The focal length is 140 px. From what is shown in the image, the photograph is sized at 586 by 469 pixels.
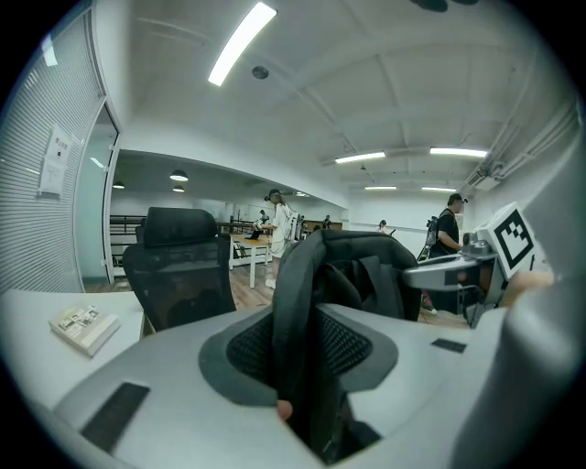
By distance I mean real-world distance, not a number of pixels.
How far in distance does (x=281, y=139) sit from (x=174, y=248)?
12.047ft

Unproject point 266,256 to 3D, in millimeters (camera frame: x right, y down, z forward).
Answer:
(-655, 542, 3430)

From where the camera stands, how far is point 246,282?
2.319 m

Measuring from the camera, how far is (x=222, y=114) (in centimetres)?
207.9

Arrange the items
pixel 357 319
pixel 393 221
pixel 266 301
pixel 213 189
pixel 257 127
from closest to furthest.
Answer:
pixel 357 319, pixel 266 301, pixel 257 127, pixel 213 189, pixel 393 221

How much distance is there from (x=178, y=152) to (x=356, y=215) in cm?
667.7

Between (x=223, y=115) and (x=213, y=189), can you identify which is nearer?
(x=223, y=115)

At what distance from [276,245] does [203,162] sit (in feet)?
6.908

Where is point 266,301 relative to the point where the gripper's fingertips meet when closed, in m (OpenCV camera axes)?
(-0.370, 0.888, 1.694)

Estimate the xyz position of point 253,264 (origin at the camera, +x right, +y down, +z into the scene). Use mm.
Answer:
(-611, 458, 2060)

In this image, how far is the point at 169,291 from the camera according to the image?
0.451 meters

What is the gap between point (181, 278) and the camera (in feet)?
1.675

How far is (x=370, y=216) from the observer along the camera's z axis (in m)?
5.769

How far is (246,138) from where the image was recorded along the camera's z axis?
2578mm

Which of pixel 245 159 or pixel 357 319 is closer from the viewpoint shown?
pixel 357 319

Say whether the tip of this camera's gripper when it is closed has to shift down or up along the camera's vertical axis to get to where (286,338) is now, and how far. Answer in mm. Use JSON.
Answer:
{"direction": "down", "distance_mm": 23}

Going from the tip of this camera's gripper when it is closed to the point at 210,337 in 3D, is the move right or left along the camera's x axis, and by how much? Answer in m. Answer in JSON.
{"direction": "left", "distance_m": 0.049}

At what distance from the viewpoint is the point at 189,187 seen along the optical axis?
3833 mm

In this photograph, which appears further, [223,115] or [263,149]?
[263,149]

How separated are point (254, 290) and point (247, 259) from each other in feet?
4.629

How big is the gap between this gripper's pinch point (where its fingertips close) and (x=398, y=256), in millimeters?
148

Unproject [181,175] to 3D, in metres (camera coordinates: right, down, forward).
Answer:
(-2.966, -1.585, 2.943)

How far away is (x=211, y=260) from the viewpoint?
663 mm

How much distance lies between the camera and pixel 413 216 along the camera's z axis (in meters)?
4.647

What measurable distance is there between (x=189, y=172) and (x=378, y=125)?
5578 mm

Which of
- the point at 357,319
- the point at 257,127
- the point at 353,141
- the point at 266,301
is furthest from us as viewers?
the point at 353,141

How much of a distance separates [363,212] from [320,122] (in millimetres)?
4493
